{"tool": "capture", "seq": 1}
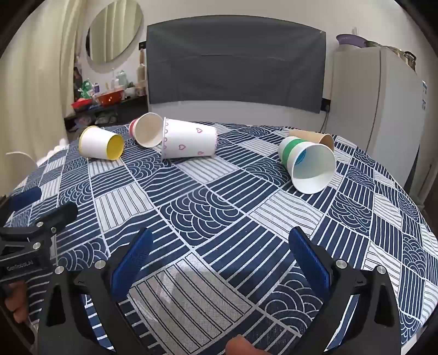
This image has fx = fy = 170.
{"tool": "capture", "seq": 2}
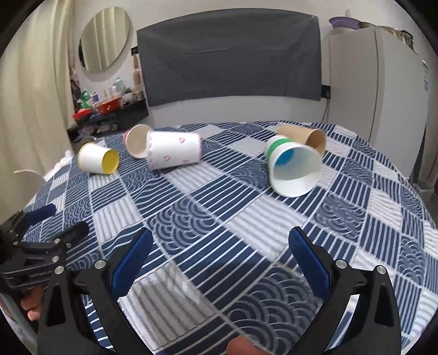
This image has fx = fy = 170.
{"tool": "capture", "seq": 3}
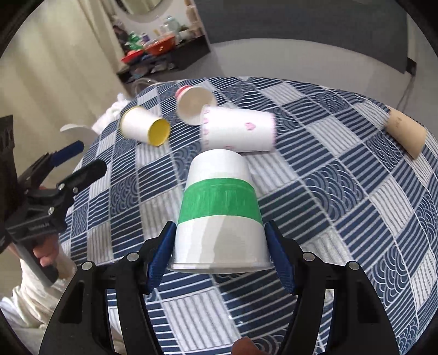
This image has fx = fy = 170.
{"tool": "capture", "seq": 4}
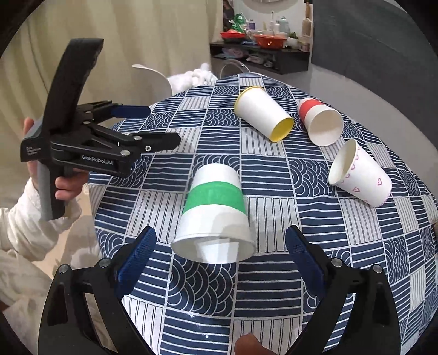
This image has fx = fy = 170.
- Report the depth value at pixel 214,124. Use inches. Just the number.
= 12.6
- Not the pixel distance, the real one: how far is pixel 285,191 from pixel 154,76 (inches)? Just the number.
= 30.2
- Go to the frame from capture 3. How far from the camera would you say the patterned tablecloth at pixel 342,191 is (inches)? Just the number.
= 6.8
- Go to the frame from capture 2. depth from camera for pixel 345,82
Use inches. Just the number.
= 23.7
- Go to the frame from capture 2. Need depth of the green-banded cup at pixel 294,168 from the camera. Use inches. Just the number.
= 9.8
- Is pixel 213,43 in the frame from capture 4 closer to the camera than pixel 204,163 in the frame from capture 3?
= no
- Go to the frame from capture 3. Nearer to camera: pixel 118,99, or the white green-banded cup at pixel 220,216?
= white green-banded cup at pixel 220,216
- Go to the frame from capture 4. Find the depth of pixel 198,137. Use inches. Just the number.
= 11.7
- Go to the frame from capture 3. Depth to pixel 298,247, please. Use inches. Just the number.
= 3.1
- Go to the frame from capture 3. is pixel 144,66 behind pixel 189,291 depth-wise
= yes
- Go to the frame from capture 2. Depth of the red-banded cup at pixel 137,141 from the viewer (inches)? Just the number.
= 13.5
